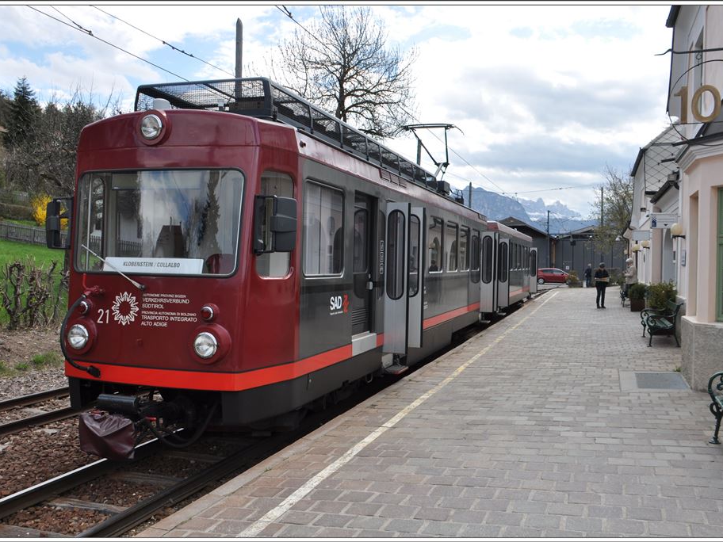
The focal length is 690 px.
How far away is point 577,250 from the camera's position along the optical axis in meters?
73.6

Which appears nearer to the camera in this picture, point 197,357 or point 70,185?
point 197,357

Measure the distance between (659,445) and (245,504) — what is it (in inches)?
153

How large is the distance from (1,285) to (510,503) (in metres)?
10.6

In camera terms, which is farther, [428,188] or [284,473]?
[428,188]

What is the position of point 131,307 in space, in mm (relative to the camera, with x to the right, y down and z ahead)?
(-2031, 319, 6064)

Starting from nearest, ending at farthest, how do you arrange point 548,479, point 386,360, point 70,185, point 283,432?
point 548,479
point 283,432
point 386,360
point 70,185

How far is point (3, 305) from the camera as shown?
492 inches

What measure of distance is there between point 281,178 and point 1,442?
13.6ft

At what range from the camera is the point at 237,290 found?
5.79m

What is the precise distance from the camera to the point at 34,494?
215 inches

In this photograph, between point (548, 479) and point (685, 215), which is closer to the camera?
point (548, 479)

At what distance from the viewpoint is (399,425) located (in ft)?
24.2

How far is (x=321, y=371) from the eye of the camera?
7085mm

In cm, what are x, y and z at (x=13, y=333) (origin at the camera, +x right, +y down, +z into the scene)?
(-632, 115, 1244)

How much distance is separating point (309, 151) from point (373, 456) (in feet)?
9.68

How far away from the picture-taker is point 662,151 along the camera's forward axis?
101 feet

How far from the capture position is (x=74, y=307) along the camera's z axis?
620cm

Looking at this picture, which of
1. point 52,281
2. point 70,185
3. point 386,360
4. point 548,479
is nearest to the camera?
point 548,479

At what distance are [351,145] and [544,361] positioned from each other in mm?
5593

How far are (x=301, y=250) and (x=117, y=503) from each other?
2.72 m

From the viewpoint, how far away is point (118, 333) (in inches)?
240

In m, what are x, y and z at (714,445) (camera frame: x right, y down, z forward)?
(3.25, 1.61, 6.38)
